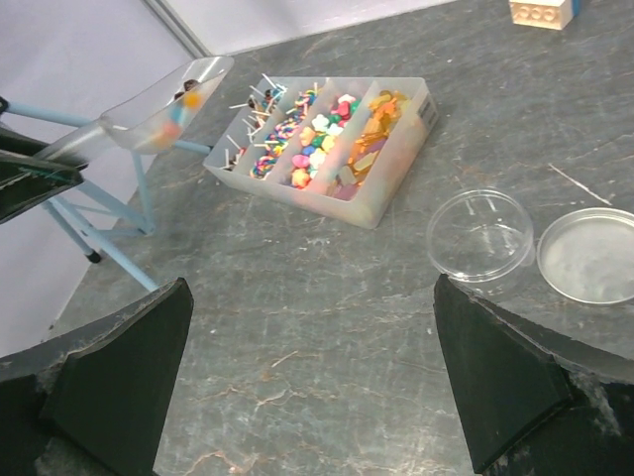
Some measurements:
Please tell me the depth of the point at (305,31) as seen from the camera. Answer: 79.1 centimeters.
Would you say the point at (236,418) or the point at (385,456) is farther from the camera? Answer: The point at (236,418).
What's the distance to the point at (406,455) from the camera position? Answer: 34.2 centimeters.
